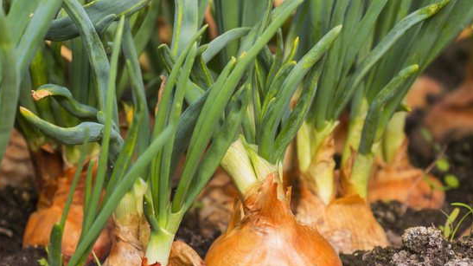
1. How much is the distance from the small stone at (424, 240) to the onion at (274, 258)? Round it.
9 cm
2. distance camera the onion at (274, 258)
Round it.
33 cm
